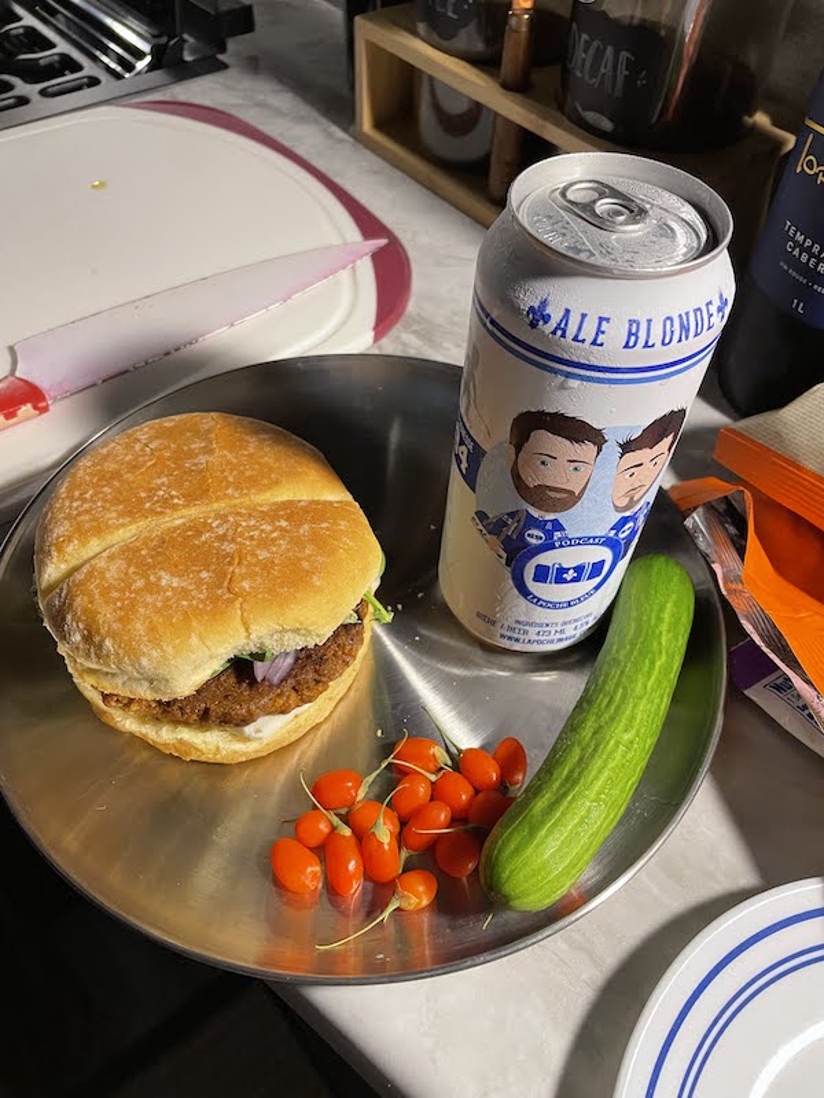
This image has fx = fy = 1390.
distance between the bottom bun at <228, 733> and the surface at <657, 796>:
0.14 meters.
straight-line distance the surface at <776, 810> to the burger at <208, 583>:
0.19 meters.
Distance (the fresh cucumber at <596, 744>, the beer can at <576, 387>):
0.11 meters.
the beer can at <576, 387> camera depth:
0.38 meters.
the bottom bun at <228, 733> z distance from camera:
0.44 meters.
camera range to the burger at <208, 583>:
0.43 meters.
